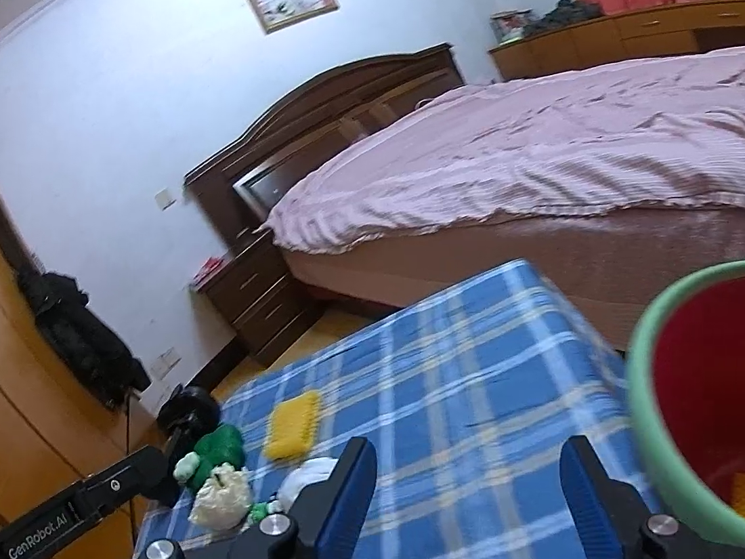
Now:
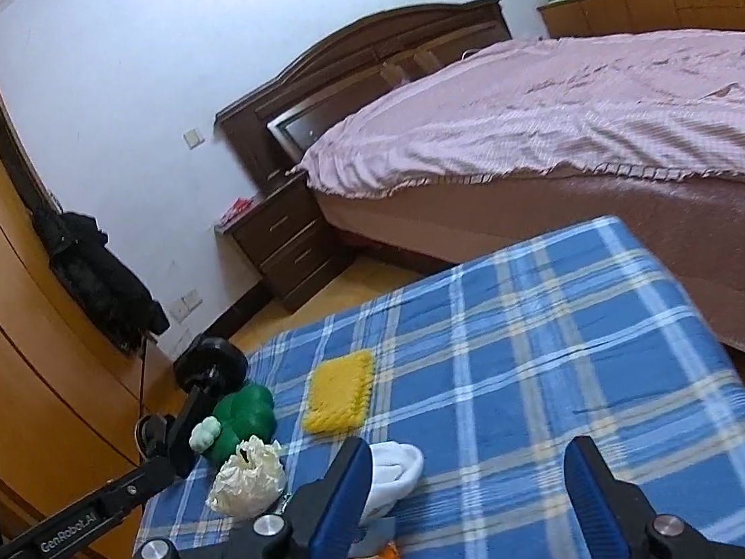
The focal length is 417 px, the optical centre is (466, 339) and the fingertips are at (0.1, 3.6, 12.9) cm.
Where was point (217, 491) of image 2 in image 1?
[197, 507]
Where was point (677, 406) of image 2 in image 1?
[549, 415]
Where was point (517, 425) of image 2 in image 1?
[424, 440]
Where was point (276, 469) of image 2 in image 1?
[244, 489]
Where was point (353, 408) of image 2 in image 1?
[303, 437]
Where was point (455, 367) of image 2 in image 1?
[381, 399]
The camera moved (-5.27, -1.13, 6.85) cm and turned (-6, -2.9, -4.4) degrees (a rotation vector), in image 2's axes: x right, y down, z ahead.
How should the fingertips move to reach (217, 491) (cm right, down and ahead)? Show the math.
In image 1: (197, 507)
Lens distortion: too large to triangulate
Depth by eye ≈ 24.8 cm
Right of the camera ≈ -18.0 cm
Down from the camera ≈ 11.0 cm
Offset = (right, down, depth) - fingertips = (-18.0, 11.0, 24.8) - (0.1, 3.6, 12.9) = (-18.1, 7.4, 11.9) cm
Would closing now pinch that exact spot? no
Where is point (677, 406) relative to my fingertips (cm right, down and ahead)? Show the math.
In image 1: (549, 415)
Lens distortion: too large to triangulate
Depth by eye ≈ 21.6 cm
Right of the camera ≈ 12.2 cm
Down from the camera ≈ 3.9 cm
Offset = (right, down, depth) - fingertips = (12.2, 3.9, 21.6) - (0.1, 3.6, 12.9) = (12.1, 0.3, 8.7) cm
Would closing now pinch that exact spot? no
